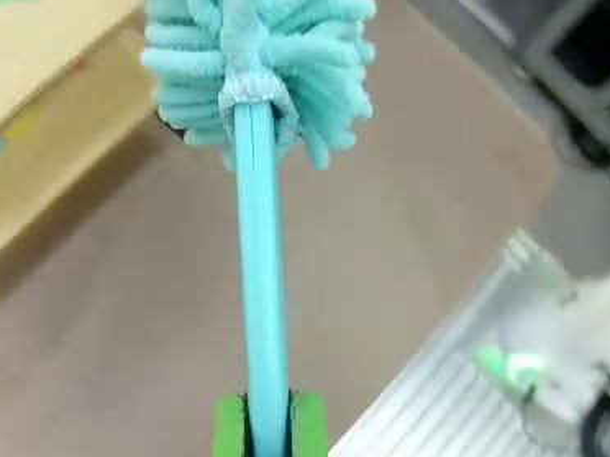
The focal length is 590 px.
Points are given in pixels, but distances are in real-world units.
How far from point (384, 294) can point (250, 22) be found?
64.3cm

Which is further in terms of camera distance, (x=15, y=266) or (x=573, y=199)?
(x=573, y=199)

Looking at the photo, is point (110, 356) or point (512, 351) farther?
point (512, 351)

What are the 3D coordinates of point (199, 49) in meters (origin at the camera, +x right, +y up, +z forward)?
(-0.025, 0.044, 0.140)

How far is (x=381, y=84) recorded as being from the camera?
32.59 inches

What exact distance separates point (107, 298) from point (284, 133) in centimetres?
58.4

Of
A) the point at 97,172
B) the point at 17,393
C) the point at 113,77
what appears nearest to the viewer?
the point at 113,77

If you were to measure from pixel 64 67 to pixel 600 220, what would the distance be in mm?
1953

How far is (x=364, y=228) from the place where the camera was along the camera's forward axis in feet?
2.511

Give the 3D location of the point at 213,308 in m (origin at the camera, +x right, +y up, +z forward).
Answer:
(-0.107, -0.095, 0.698)

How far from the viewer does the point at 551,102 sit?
1.942 metres

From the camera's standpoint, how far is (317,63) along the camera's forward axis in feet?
0.458

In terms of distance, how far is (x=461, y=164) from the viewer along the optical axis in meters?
0.821

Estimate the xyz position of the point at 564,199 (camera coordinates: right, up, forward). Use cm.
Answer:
(89.1, 10.7, 191.0)

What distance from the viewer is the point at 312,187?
764mm

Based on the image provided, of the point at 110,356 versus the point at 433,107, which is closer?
the point at 110,356

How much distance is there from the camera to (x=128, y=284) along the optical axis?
2.247 feet

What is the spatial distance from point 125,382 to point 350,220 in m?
0.344

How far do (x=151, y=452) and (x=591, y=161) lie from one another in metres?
1.831

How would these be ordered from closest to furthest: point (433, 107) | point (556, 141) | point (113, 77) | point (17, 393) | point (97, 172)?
point (113, 77), point (17, 393), point (97, 172), point (433, 107), point (556, 141)

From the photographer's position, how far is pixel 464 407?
87.9 cm

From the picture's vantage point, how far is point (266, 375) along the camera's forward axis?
13.3 centimetres

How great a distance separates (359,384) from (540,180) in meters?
0.409
